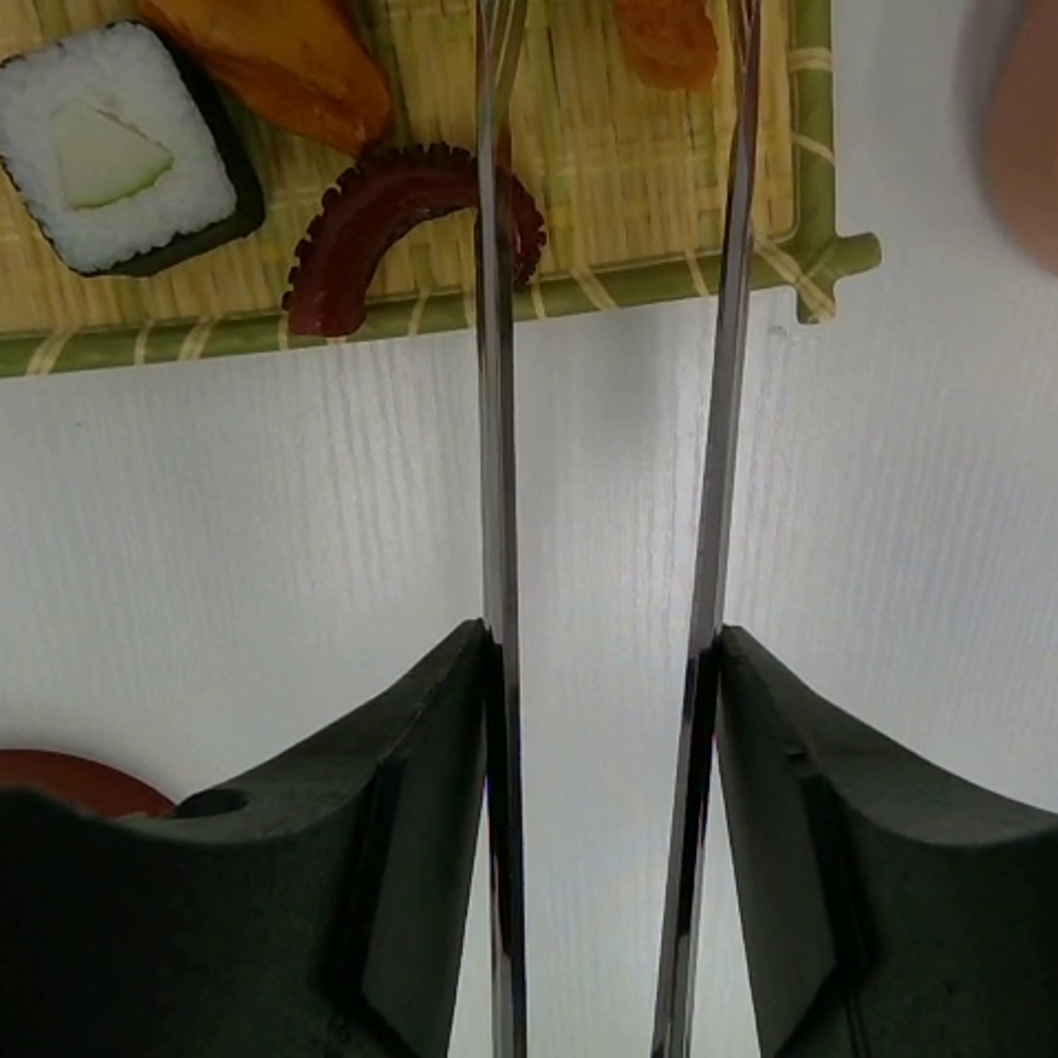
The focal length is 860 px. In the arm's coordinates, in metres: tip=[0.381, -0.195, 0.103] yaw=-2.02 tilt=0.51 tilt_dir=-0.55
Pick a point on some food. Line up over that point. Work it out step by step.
Food: pixel (294, 60)
Going straight down, the gripper lands at: (592, 489)
Error right in the image ≈ -0.061 m
Error up in the image ≈ 0.099 m
Image right, in the arm's axes = (cos(yaw), sin(yaw)) = (cos(-2.02), sin(-2.02)) = (-0.434, -0.901)
Image up, in the arm's axes = (-sin(yaw), cos(yaw)) = (0.901, -0.434)
Move = error right × image right + error up × image up = -0.061 × (-0.434, -0.901) + 0.099 × (0.901, -0.434) = (0.116, 0.012) m
Target = tip + move = (0.381, -0.195) + (0.116, 0.012) = (0.497, -0.183) m
Distance to move = √(0.116² + 0.012²) = 0.117 m
Lined up to begin with (within 0.02 m)? 0.117 ≥ 0.02, so no
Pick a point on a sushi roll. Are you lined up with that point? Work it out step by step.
Sushi roll: pixel (113, 137)
Going straight down, the gripper lands at: (592, 489)
Error right in the image ≈ -0.097 m
Error up in the image ≈ 0.084 m
Image right, in the arm's axes = (cos(yaw), sin(yaw)) = (cos(-2.02), sin(-2.02)) = (-0.434, -0.901)
Image up, in the arm's axes = (-sin(yaw), cos(yaw)) = (0.901, -0.434)
Move = error right × image right + error up × image up = -0.097 × (-0.434, -0.901) + 0.084 × (0.901, -0.434) = (0.118, 0.051) m
Target = tip + move = (0.381, -0.195) + (0.118, 0.051) = (0.499, -0.144) m
Distance to move = √(0.118² + 0.051²) = 0.129 m
Lined up (within 0.02 m)? 0.129 ≥ 0.02, so no
